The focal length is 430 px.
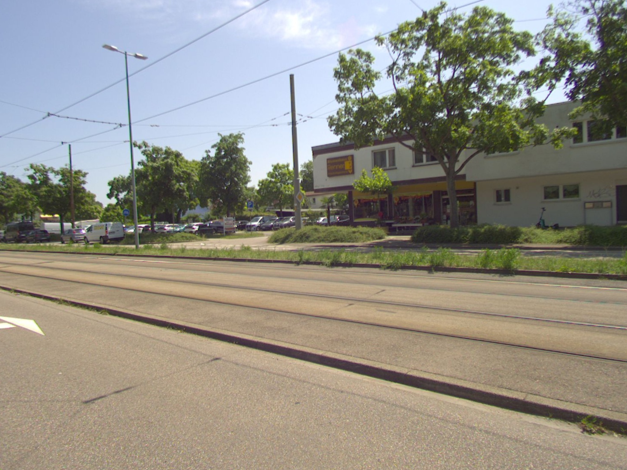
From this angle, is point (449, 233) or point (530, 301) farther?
point (449, 233)

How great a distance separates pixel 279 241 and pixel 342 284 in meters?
17.5

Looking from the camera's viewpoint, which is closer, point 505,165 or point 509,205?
point 505,165

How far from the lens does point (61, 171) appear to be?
48946 mm

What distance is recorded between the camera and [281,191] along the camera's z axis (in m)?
58.6

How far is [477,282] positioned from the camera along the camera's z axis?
30.8ft

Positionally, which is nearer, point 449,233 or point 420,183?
point 449,233

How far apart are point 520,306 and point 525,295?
3.28 feet

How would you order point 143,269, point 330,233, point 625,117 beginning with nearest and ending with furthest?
point 143,269
point 625,117
point 330,233

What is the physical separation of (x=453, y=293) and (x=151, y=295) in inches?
247

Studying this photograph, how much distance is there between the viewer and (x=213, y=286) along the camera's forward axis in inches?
397

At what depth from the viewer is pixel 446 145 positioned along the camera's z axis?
2102cm

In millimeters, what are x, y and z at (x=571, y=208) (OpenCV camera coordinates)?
(14963, -1514, 26043)

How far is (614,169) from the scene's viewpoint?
24.7 meters

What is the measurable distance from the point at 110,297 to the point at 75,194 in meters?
46.7

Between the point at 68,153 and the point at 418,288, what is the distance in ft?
166

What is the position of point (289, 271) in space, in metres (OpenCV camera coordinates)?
(-0.70, 1.03, 12.34)

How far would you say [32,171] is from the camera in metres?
50.1

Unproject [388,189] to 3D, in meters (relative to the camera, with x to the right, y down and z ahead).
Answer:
(4.92, -2.90, 28.67)

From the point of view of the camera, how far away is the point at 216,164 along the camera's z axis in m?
40.2

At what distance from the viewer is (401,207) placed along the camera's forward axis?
126 feet

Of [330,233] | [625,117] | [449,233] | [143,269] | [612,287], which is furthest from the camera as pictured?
[330,233]

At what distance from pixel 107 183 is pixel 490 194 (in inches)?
1241
